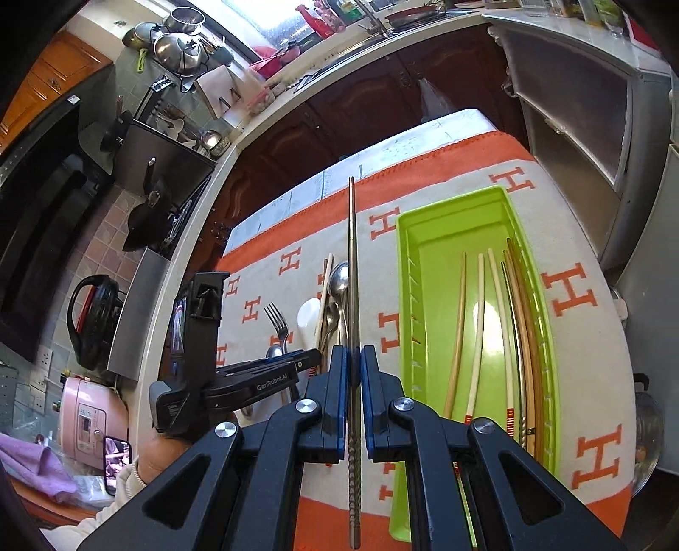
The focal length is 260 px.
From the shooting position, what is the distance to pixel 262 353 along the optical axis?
36.2cm

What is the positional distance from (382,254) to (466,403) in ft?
0.641

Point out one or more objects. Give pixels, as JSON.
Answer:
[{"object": "thin metal chopstick", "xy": [352, 262]}]

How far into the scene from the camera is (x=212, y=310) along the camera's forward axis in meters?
0.175

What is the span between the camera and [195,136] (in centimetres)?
92.5

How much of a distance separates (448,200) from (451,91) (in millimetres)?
809

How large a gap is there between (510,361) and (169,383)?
0.271 meters

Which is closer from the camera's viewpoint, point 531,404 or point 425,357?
point 531,404

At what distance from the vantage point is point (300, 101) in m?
0.740

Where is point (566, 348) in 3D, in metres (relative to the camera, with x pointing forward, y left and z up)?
(0.157, -0.178, -0.047)

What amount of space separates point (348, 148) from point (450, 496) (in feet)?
3.526

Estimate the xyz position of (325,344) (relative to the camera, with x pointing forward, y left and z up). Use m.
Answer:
(0.299, 0.030, -0.062)

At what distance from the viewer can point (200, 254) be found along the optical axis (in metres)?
0.667

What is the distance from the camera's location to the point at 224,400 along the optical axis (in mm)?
155

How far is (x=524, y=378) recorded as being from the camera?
166 millimetres

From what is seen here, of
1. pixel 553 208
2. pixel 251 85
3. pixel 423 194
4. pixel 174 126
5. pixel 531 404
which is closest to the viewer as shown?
pixel 531 404

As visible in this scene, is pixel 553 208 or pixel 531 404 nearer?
pixel 531 404

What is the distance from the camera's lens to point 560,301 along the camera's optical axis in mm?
174
